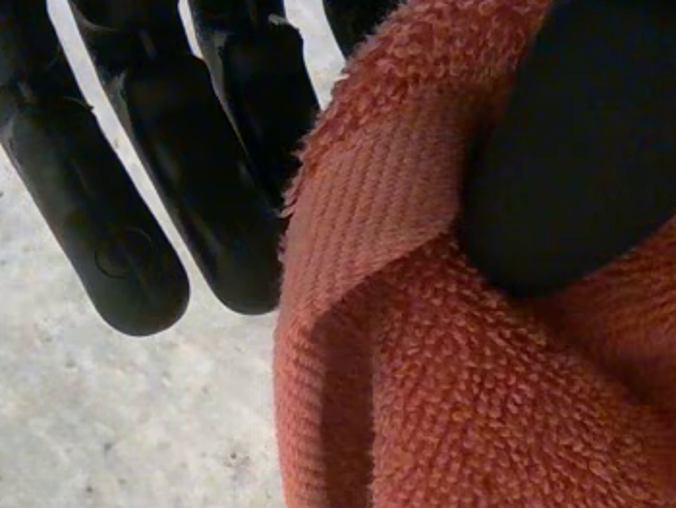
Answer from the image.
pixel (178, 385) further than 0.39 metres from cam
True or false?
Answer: true
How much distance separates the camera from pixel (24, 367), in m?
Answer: 0.631
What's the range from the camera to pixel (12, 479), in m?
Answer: 0.599
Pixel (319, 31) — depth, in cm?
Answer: 90.5
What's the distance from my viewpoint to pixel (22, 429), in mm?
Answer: 615
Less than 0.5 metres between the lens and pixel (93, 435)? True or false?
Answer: false
